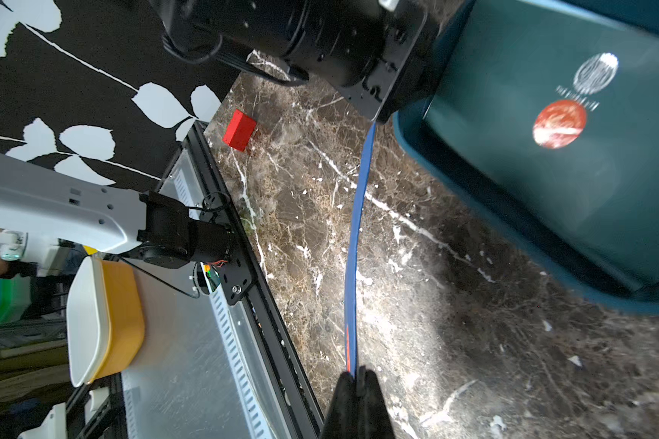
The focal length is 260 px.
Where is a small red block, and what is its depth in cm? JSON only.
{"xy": [239, 129], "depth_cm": 44.4}
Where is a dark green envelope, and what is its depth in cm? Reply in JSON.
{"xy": [585, 157], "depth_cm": 17.7}
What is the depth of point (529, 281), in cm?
22.4
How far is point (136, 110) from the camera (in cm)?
50.6
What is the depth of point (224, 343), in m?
0.421
